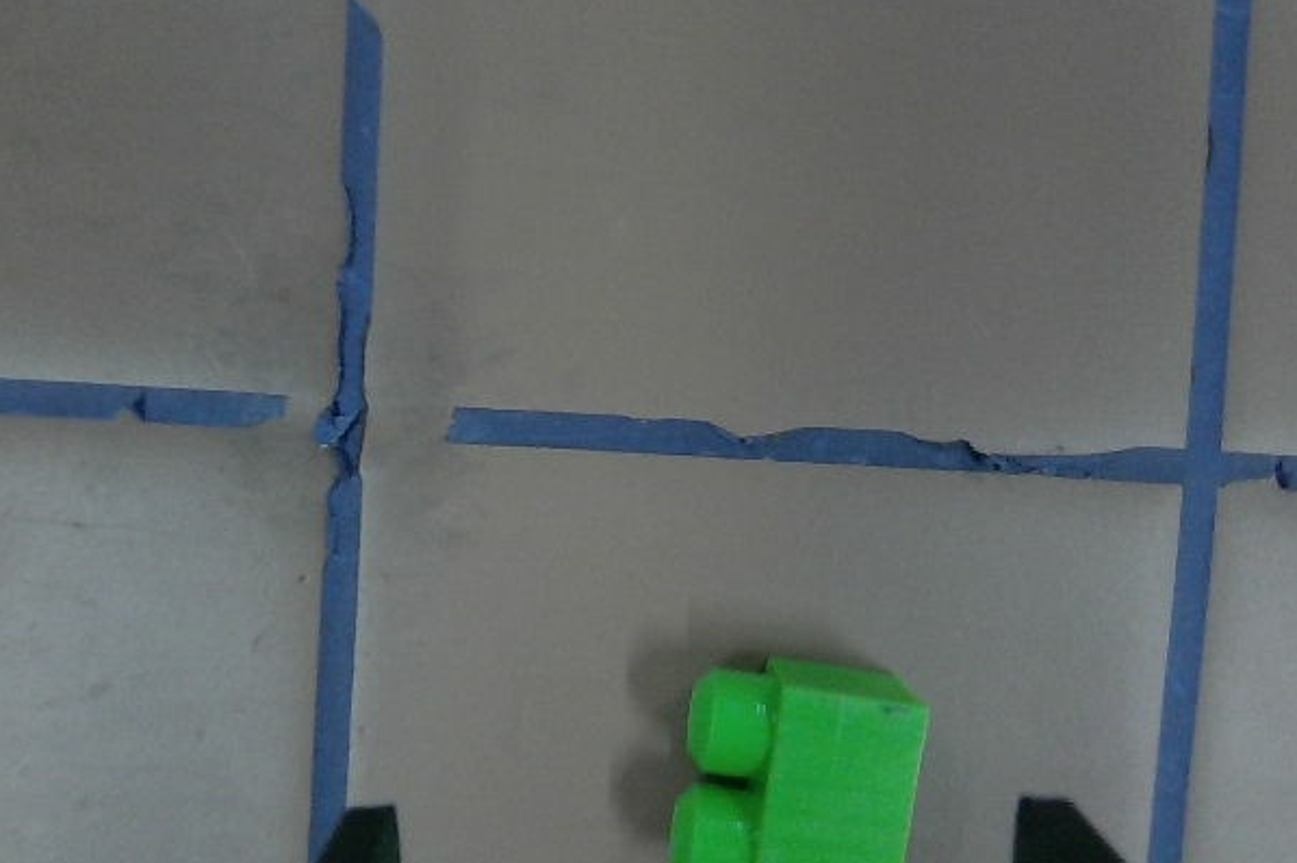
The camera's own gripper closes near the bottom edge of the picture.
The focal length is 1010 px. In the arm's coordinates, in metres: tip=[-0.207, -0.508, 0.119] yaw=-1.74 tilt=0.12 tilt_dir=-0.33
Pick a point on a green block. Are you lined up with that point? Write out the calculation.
Green block: pixel (799, 831)
Where the gripper would land: (662, 670)
Error right in the picture: about 0.031 m
Error up in the picture: about -0.034 m
Picture right, in the arm's axes = (cos(yaw), sin(yaw)) = (cos(-1.74), sin(-1.74)) = (-0.168, -0.986)
Picture up, in the arm's axes = (-sin(yaw), cos(yaw)) = (0.986, -0.168)
Move = error right * picture right + error up * picture up = 0.031 * (-0.168, -0.986) + (-0.034) * (0.986, -0.168) = (-0.039, -0.025) m
Goal = tip + move = (-0.207, -0.508) + (-0.039, -0.025) = (-0.246, -0.533) m
Length of the move = sqrt((-0.039)^2 + (-0.025)^2) = 0.046 m
Lined up (within 0.02 m)? 0.046 >= 0.02, so no
